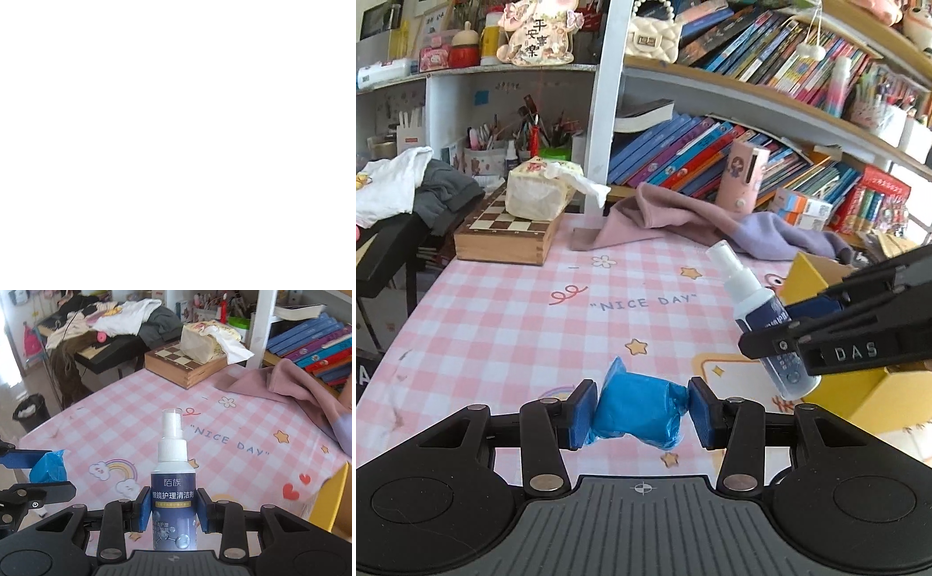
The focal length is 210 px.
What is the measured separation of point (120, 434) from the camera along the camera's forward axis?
0.383 m

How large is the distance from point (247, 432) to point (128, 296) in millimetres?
999

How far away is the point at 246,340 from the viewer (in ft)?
1.971

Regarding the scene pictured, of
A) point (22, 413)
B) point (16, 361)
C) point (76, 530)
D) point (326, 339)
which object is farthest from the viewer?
point (16, 361)

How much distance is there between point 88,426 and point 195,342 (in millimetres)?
294

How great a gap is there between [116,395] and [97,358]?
20.7cm

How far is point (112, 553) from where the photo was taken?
0.055 m

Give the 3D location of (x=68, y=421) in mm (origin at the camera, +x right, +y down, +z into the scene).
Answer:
(-229, -26, 406)

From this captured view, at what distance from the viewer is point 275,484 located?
315 mm

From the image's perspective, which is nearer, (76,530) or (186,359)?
(76,530)

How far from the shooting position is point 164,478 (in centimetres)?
12.1

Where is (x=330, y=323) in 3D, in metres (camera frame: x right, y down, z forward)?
(0.404, -0.292, 0.384)

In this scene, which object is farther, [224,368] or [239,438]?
[224,368]

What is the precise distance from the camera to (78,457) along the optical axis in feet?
1.131

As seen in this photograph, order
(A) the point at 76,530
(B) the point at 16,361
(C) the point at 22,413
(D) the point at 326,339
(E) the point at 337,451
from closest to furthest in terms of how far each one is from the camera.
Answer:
(A) the point at 76,530, (E) the point at 337,451, (D) the point at 326,339, (C) the point at 22,413, (B) the point at 16,361

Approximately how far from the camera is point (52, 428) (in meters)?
0.392

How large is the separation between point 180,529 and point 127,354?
2.030ft

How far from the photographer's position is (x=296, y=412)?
0.443 meters

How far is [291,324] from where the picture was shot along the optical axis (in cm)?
49.1

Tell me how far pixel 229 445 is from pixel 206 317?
1.885 feet

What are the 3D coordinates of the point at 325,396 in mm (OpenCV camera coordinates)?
(326, -83, 372)

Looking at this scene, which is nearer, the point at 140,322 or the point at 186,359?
the point at 186,359

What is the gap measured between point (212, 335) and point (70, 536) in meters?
0.431
